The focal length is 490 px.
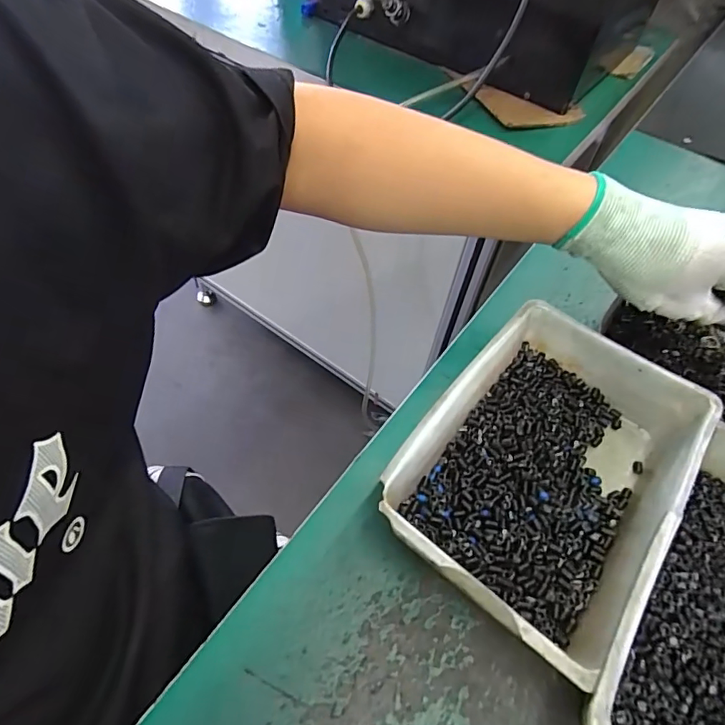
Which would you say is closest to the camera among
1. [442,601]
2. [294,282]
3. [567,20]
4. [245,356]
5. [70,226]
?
[70,226]

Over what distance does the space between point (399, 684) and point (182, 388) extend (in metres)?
0.99

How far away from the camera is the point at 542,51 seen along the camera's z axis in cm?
56.5

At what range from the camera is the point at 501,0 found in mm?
564

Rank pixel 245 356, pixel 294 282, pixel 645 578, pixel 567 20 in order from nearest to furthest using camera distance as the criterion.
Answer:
pixel 645 578 → pixel 567 20 → pixel 294 282 → pixel 245 356

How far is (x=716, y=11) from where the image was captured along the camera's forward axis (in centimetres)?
86.1

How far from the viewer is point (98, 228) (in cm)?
22.0

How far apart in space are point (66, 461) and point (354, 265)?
0.76 meters

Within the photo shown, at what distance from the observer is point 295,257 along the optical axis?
1.03 m

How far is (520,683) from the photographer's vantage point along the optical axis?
26.5 cm

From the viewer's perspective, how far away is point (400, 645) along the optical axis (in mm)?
272

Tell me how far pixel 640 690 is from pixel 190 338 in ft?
3.61

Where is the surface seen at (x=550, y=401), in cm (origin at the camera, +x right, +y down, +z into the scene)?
(13.5, 2.8, 35.3)

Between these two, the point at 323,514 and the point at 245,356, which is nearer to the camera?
the point at 323,514

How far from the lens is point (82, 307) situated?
0.23 meters

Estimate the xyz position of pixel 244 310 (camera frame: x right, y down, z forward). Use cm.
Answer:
(-28.8, -12.6, 120.5)

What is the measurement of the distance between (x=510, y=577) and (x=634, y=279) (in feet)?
0.68

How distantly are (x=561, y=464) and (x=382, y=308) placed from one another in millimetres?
627

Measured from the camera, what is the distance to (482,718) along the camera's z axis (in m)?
0.26

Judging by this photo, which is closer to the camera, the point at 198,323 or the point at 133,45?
the point at 133,45

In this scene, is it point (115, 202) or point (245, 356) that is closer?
point (115, 202)

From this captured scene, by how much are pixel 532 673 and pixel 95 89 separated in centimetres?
35.2

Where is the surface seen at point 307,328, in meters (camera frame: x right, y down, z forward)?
(-0.125, -0.078, 1.121)
